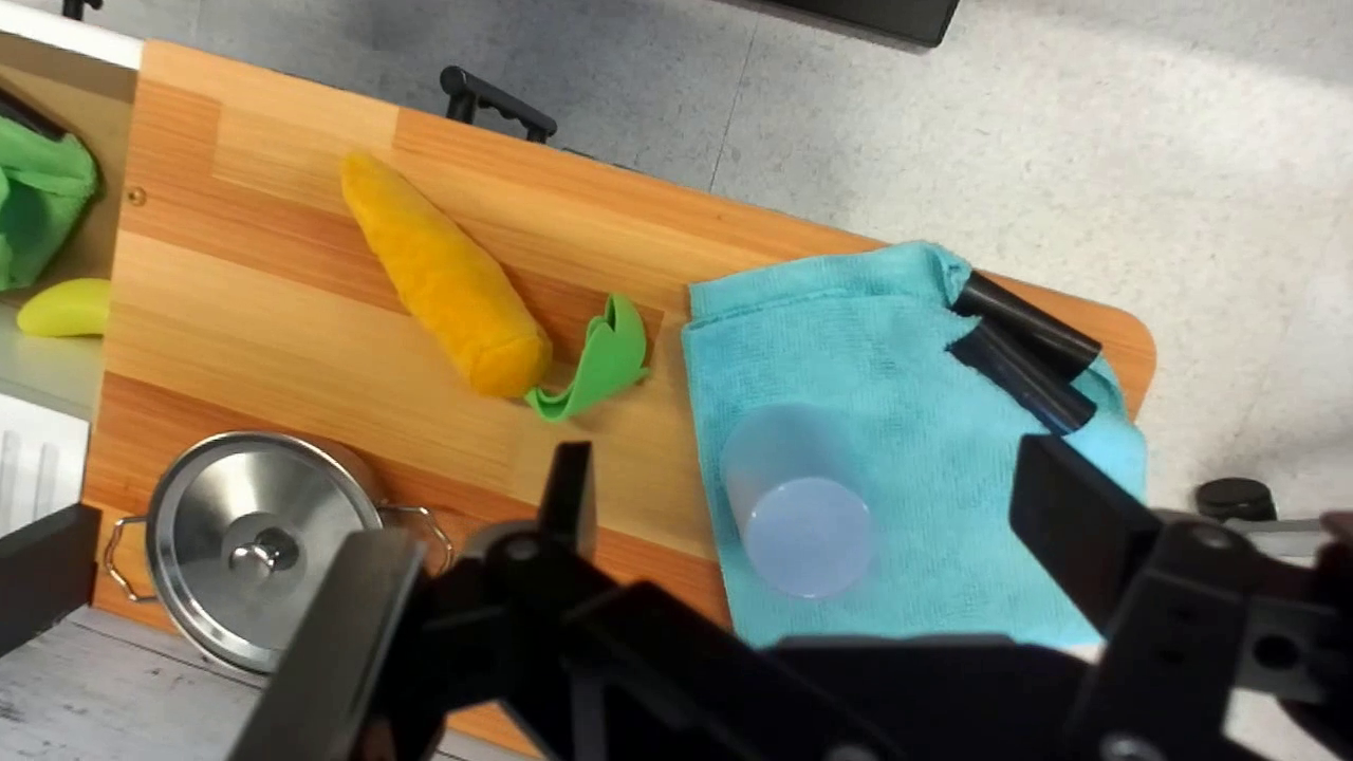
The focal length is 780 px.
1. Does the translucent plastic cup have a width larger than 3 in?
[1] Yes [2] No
[2]
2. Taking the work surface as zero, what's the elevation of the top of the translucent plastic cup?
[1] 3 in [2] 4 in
[1]
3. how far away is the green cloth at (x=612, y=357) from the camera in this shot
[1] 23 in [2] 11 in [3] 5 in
[2]
